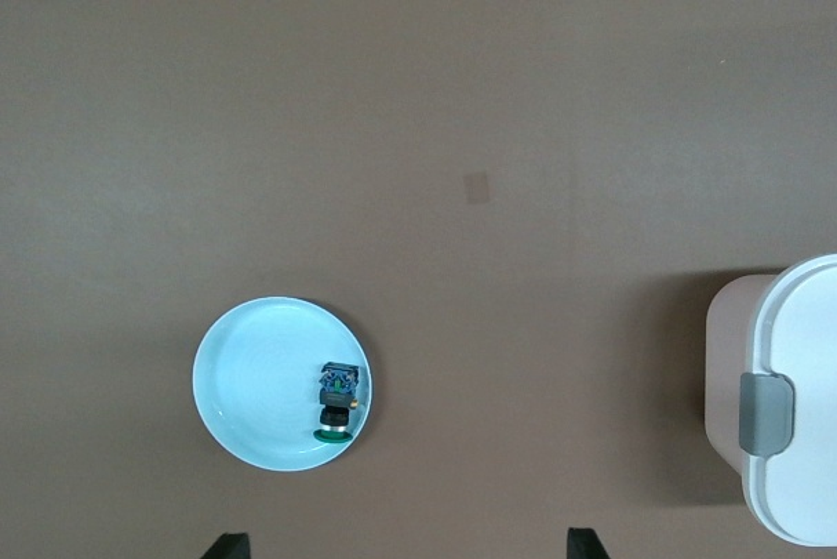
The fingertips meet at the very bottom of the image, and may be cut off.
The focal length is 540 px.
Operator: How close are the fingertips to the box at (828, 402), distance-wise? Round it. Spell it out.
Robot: Thirty-nine centimetres.
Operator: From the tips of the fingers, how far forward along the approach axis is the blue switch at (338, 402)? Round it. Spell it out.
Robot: Thirty-seven centimetres.
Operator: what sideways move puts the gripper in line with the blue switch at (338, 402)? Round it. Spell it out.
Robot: Ten centimetres left.
